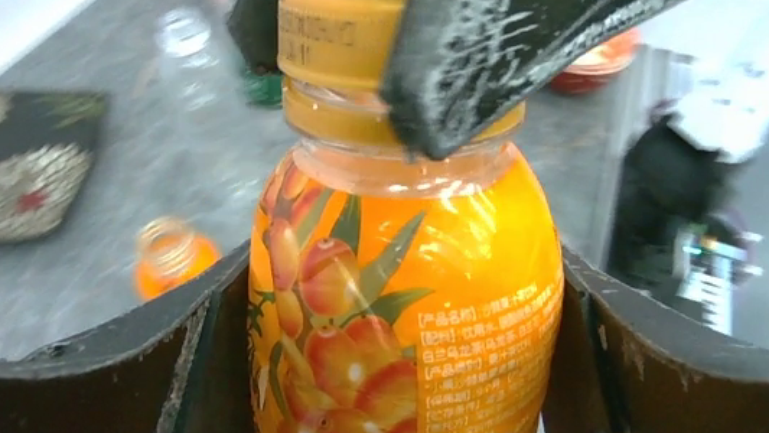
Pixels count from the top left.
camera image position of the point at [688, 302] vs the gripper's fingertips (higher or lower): lower
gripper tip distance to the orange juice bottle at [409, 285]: 0.066 m
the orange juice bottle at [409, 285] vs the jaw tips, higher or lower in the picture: lower
